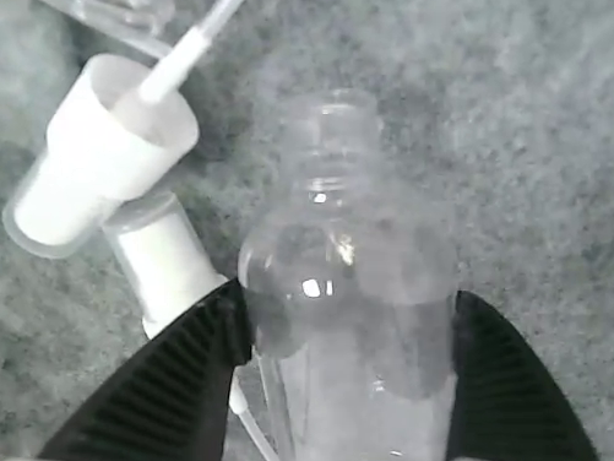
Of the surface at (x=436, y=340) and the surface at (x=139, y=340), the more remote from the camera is the surface at (x=139, y=340).
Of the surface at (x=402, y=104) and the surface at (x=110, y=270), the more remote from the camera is the surface at (x=110, y=270).
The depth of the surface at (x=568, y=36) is 10.5cm.
